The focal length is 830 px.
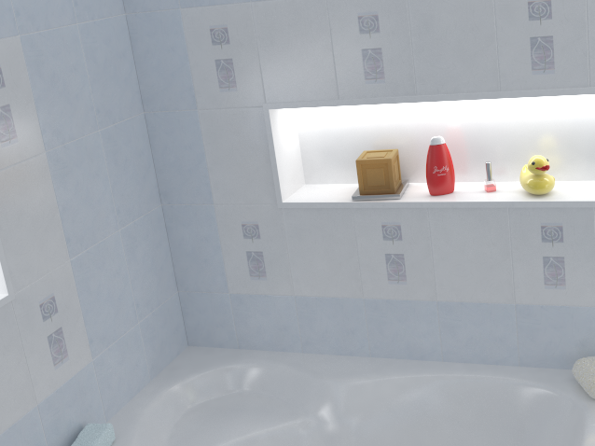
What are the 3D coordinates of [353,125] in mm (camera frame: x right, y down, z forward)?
(191, -330, 2779)

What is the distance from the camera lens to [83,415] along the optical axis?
103 inches

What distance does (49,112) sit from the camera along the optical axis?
244 cm

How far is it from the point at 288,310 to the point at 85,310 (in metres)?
0.69

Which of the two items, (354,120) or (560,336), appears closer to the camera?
(560,336)

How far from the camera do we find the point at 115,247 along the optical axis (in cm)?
273

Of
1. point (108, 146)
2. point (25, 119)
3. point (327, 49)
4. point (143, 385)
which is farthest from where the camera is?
point (143, 385)

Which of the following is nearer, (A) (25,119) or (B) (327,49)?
(A) (25,119)

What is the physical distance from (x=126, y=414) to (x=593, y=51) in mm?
1815

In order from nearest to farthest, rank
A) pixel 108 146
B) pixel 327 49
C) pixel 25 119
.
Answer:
pixel 25 119 → pixel 327 49 → pixel 108 146

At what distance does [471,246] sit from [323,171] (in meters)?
0.62

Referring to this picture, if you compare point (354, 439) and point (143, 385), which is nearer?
point (354, 439)

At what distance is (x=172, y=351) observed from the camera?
9.97 ft

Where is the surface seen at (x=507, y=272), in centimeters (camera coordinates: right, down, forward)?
(65, 16, 254)

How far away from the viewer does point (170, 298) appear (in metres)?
3.03

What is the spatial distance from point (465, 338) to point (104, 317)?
1.15 metres

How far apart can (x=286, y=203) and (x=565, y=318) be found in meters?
0.96

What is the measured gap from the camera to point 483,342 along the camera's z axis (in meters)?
2.66

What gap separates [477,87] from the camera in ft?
7.78

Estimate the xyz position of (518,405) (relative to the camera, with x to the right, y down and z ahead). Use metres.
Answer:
(0.69, 0.57, 2.56)

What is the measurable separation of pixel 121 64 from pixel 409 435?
1520 mm

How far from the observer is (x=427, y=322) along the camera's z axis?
2709mm

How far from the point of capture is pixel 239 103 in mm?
2703
